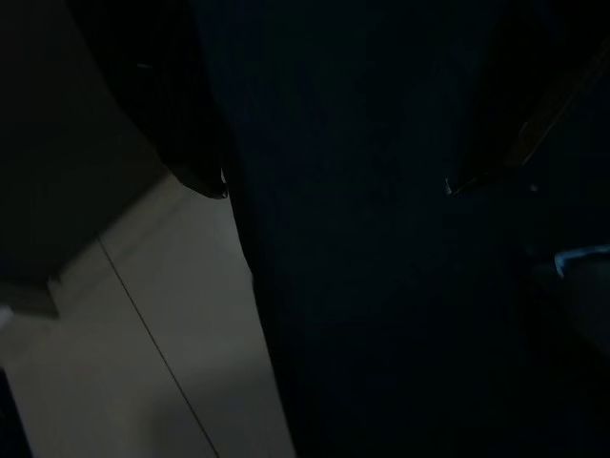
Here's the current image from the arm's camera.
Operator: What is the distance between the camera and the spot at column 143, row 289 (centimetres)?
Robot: 78.6 cm
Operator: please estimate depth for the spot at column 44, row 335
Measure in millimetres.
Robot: 821 mm
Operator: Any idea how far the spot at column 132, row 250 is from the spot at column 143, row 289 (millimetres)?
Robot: 95 mm
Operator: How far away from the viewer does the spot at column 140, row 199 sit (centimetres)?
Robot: 85.5 cm
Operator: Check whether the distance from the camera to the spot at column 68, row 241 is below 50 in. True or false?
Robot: True
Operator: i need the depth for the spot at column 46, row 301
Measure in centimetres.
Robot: 83.8 cm
